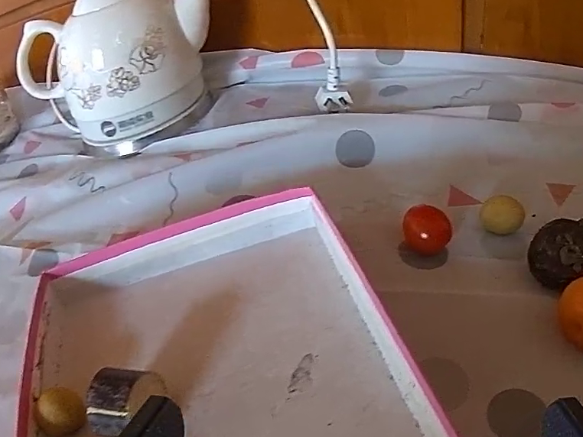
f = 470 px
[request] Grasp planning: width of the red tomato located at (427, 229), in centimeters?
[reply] roughly 3.1 centimeters
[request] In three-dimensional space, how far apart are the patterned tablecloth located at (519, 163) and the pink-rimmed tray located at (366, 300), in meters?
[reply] roughly 0.206 meters
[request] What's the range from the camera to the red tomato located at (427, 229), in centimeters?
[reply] roughly 27.1 centimeters
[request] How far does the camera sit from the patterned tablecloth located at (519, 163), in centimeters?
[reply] roughly 35.7 centimeters
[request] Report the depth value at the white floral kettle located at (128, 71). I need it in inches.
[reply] roughly 14.2 inches
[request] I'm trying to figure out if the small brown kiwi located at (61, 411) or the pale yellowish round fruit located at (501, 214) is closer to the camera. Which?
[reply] the small brown kiwi
